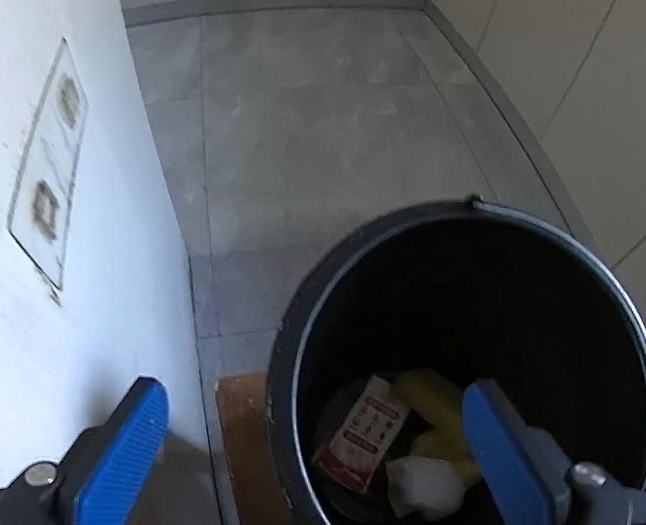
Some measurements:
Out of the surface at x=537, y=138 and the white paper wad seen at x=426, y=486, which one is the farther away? surface at x=537, y=138
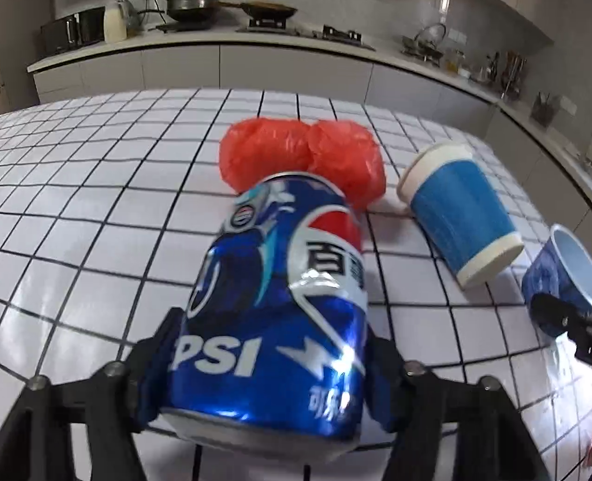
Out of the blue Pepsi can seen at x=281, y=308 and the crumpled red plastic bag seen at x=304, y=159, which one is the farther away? crumpled red plastic bag
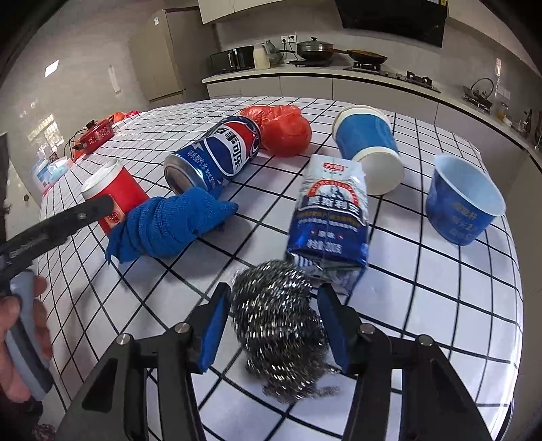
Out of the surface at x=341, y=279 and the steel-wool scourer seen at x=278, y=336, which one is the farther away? surface at x=341, y=279
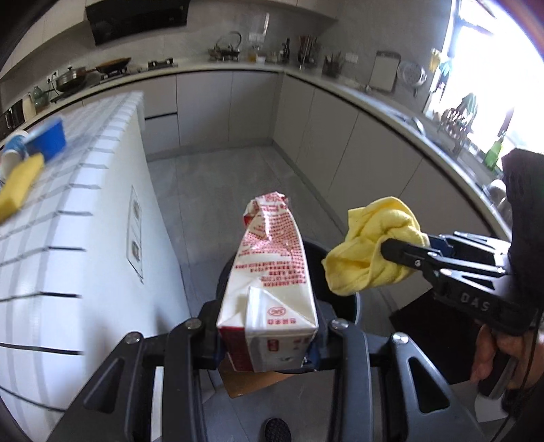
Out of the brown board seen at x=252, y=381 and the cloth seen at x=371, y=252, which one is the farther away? brown board
